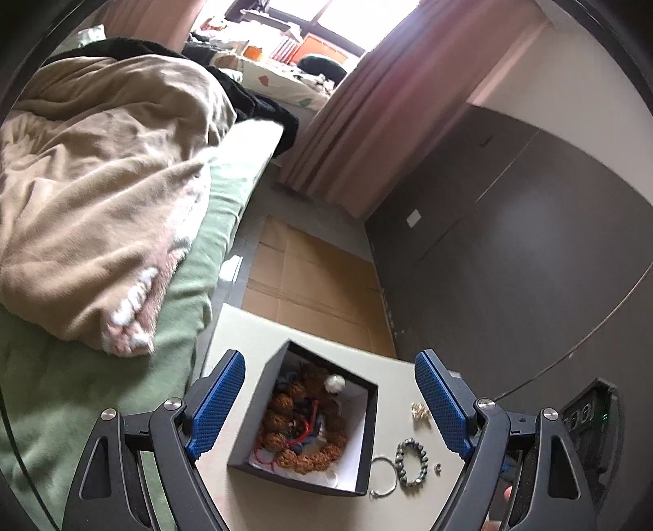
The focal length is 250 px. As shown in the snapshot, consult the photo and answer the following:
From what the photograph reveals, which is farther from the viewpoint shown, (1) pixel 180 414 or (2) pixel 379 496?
(2) pixel 379 496

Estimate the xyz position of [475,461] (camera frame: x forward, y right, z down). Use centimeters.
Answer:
(4.6, 4.0, 4.8)

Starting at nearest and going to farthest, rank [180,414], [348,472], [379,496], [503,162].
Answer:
[180,414]
[348,472]
[379,496]
[503,162]

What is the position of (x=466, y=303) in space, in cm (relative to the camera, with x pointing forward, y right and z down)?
(83.7, 51.6, 7.3)

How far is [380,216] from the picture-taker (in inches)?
63.18

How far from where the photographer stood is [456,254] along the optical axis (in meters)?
0.963

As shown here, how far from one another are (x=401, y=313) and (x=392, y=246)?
0.425m

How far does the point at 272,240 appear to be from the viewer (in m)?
1.121

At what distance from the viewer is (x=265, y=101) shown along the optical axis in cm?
85.3

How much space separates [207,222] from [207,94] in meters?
0.279

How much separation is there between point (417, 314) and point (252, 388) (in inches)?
37.39

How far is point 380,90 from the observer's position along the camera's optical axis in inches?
40.90

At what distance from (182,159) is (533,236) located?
3.286 feet

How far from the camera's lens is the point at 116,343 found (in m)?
0.140

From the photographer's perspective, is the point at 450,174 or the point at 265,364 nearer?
the point at 265,364

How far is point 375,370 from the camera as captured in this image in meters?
0.329

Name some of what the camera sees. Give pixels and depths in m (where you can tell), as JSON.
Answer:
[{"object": "bed", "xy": [212, 229], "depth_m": 0.343}, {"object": "pale table", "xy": [241, 339], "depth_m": 0.250}, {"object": "white bead", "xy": [335, 383], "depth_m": 0.214}, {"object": "black box", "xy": [261, 425]}, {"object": "beige blanket", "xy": [94, 196]}, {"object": "brown bead bracelet", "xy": [302, 433]}]

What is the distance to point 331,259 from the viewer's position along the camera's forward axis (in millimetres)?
1272
